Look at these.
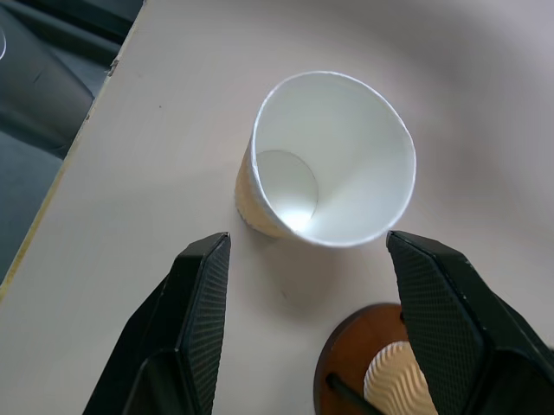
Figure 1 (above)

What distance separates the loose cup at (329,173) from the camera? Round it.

Maybe 21 cm.

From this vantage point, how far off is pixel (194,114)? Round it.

The camera is 21 cm from pixel (194,114).

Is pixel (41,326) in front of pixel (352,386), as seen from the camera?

yes

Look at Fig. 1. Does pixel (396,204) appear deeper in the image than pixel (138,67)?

no

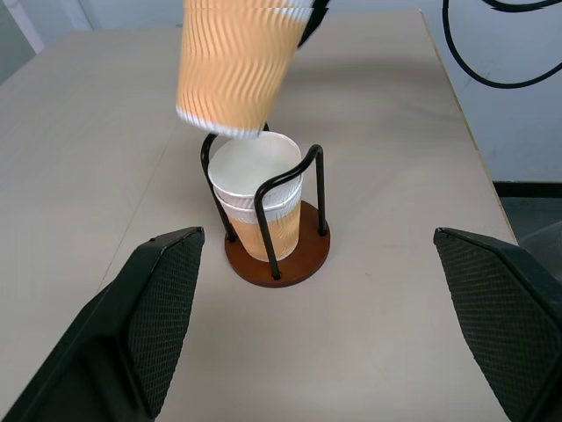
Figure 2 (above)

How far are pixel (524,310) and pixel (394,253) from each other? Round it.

About 26 cm apart.

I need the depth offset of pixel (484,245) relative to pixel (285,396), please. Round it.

-18 cm, approximately.

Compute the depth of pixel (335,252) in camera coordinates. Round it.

It's 33 cm away.

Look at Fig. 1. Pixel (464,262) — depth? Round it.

About 8 cm from the camera.

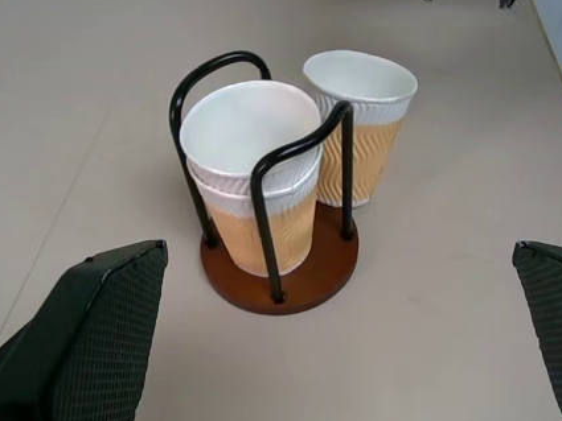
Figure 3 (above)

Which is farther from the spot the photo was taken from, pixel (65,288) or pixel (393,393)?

Pixel (393,393) is further away.

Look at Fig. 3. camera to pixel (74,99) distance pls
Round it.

It's about 47 cm away.

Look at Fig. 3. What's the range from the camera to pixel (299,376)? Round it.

Approximately 29 cm.

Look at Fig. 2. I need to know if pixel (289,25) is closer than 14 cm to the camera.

no

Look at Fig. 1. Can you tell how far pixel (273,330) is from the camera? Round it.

Somewhere near 20 cm.

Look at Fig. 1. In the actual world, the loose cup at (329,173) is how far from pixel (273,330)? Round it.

They're about 10 cm apart.

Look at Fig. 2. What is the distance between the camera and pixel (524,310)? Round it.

That's 7 cm.

